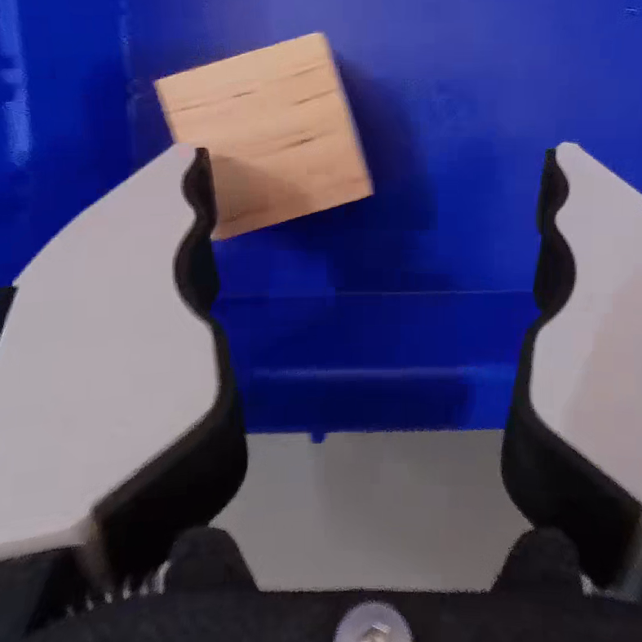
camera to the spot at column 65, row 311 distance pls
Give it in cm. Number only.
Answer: 9.1
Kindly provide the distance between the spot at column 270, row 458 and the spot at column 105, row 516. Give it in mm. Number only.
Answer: 146
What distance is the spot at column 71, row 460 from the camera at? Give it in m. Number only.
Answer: 0.074
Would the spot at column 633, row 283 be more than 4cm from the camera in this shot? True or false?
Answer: true
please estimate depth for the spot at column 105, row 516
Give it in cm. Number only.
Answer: 7.0
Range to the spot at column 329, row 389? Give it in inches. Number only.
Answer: 6.1
